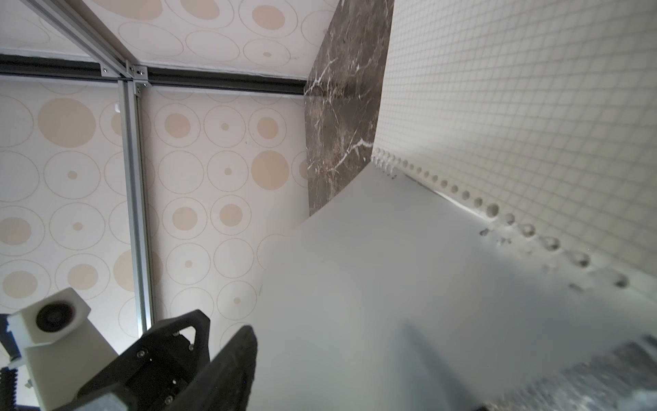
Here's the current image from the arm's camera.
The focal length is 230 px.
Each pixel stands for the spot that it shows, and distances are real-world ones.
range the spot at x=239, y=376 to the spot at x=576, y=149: 14.8 cm
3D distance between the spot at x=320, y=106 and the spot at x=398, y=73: 28.1 cm
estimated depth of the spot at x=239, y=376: 7.3 cm
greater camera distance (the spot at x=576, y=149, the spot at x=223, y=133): The spot at x=223, y=133
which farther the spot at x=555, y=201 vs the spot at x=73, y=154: The spot at x=73, y=154
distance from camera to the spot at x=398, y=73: 20.0 cm
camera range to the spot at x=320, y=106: 46.0 cm
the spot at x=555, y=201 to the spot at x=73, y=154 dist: 81.6 cm
